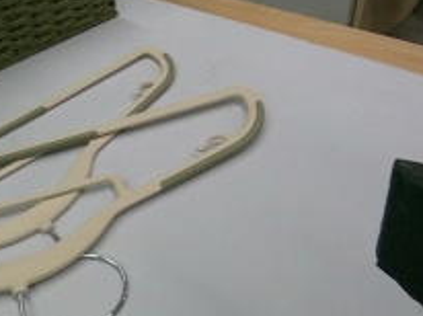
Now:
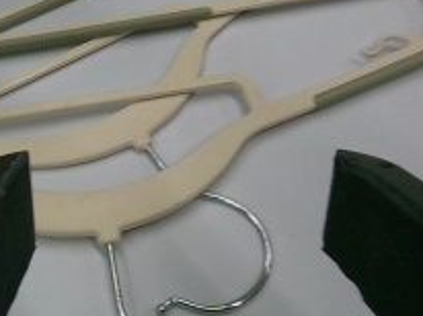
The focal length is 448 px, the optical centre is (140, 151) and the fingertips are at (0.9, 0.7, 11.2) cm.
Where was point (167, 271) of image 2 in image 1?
[59, 307]
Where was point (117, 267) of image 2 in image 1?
[24, 307]
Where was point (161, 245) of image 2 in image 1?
[56, 292]
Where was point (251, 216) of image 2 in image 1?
[116, 265]
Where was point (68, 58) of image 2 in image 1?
out of view
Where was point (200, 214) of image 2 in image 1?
[83, 268]
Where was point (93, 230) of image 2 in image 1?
[9, 286]
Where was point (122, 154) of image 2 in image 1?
[33, 236]
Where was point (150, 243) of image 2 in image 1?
[49, 291]
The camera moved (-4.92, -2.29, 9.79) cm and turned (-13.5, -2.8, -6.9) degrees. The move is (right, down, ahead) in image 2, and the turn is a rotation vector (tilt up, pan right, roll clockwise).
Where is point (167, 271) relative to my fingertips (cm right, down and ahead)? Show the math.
In image 1: (59, 307)
Lens distortion: small
With the camera's turn undone = (59, 307) rotated by (13.5, 2.8, 6.9) degrees = (74, 186)
Parallax in x = 74 - 167 = -93 px
Pixels from centre = 74 - 140 = -66 px
Depth = (focal length * move right - pixels from centre * move ahead) / parallax = (448 * (-4.92) - (-66) * 9.79) / (-93) = (-2204.16 - (-646.14)) / (-93) = -1558.02 / (-93) = 16.8 cm
Right of the camera = (x - centre x) * depth / focal length = (167 - 140) * 16.8 / 448 = 1.0 cm
Down from the camera = (y - centre y) * depth / focal length = (271 - 151) * 16.8 / 448 = 4.5 cm
Offset = (right, down, depth) - fingertips = (1.0, 4.5, 16.8) - (0.9, 0.7, 11.2) = (0.1, 3.8, 5.6) cm
Would the fingertips close on that exact spot? no
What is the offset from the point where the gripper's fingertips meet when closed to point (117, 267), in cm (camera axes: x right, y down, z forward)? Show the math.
In image 1: (24, 307)
Lens distortion: small
With the camera's turn undone = (24, 307) rotated by (13.5, 2.8, 6.9) degrees = (41, 182)
Parallax in y = 182 - 267 = -85 px
Pixels from centre = 182 - 151 = 31 px
Depth = (focal length * move down - pixels from centre * move ahead) / parallax = (448 * (-2.29) - 31 * 9.79) / (-85) = (-1025.92 - 303.49) / (-85) = -1329.41 / (-85) = 15.6 cm
Right of the camera = (x - centre x) * depth / focal length = (117 - 140) * 15.6 / 448 = -0.8 cm
Down from the camera = (y - centre y) * depth / focal length = (267 - 151) * 15.6 / 448 = 4.0 cm
Offset = (right, down, depth) - fingertips = (-0.8, 4.0, 15.6) - (0.9, 0.7, 11.2) = (-1.7, 3.3, 4.4) cm
Would the fingertips close on that exact spot? no
